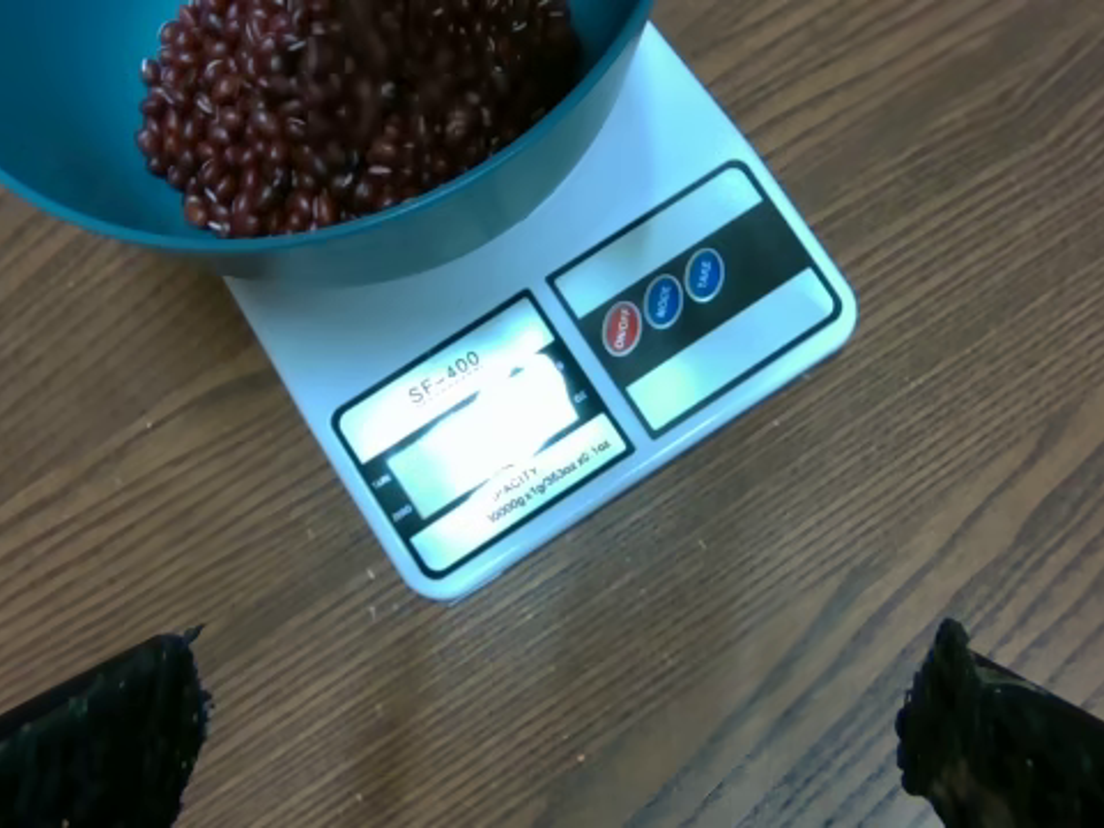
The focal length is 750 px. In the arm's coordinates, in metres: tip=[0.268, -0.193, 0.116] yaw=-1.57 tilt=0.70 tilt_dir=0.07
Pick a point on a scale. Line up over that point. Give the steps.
Scale: at (507, 380)
Where the gripper would land: (592, 634)
Error right in the picture ~ -0.023 m
Error up in the picture ~ 0.070 m
Picture right, in the arm's axes = (cos(yaw), sin(yaw)) = (cos(-1.57), sin(-1.57)) = (0.001, -1.000)
Picture up, in the arm's axes = (-sin(yaw), cos(yaw)) = (1.000, 0.001)
Move = error right * picture right + error up * picture up = -0.023 * (0.001, -1.000) + 0.070 * (1.000, 0.001) = (0.070, 0.023) m
New position = tip + move = (0.268, -0.193) + (0.070, 0.023) = (0.338, -0.170) m
Distance to move = sqrt(0.070**2 + 0.023**2) = 0.074 m
Lined up before moving (within 0.02 m)? 0.074 >= 0.02, so no
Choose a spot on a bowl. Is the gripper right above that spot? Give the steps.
Bowl: at (21, 67)
Where the gripper would land: (592, 634)
Error right in the picture ~ -0.132 m
Error up in the picture ~ 0.131 m
Picture right, in the arm's axes = (cos(yaw), sin(yaw)) = (cos(-1.57), sin(-1.57)) = (0.001, -1.000)
Picture up, in the arm's axes = (-sin(yaw), cos(yaw)) = (1.000, 0.001)
Move = error right * picture right + error up * picture up = -0.132 * (0.001, -1.000) + 0.131 * (1.000, 0.001) = (0.131, 0.132) m
New position = tip + move = (0.268, -0.193) + (0.131, 0.132) = (0.399, -0.061) m
Distance to move = sqrt(0.131**2 + 0.132**2) = 0.186 m
Lined up (within 0.02 m)? 0.186 >= 0.02, so no
